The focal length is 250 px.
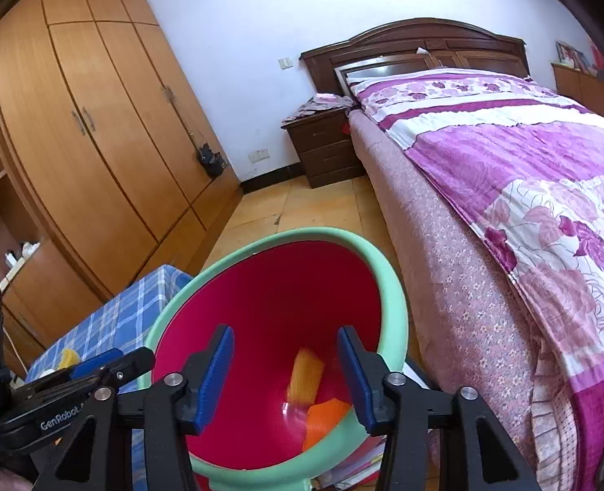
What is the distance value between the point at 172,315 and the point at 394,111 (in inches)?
48.06

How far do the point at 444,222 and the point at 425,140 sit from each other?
312 mm

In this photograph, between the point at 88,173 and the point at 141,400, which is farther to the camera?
the point at 88,173

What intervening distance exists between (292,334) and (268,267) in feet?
0.354

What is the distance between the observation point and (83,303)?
706mm

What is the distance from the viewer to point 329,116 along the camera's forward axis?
1494 millimetres

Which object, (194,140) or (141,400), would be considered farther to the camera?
(194,140)

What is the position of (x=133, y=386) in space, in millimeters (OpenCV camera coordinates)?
(-187, 155, 202)

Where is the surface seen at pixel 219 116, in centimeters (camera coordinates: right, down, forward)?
(-66.4, -108.9, 183.1)

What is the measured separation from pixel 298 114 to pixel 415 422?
1.820 meters

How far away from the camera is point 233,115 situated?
5.991 ft

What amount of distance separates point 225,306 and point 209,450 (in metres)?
0.174

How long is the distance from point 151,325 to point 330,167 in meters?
1.617

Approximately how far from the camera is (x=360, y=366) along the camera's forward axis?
3.26 inches

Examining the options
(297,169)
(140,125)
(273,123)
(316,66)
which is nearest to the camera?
(140,125)

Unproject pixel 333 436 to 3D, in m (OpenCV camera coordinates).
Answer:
(0.018, 0.097, 0.102)

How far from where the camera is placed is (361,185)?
1.608 m

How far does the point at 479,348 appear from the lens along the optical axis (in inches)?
8.63

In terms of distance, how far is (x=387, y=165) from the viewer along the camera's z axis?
0.699 m

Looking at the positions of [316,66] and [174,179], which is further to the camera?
[316,66]

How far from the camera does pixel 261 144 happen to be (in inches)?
77.86

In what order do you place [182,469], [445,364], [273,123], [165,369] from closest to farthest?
1. [182,469]
2. [165,369]
3. [445,364]
4. [273,123]

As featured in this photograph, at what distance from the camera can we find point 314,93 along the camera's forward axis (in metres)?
1.691
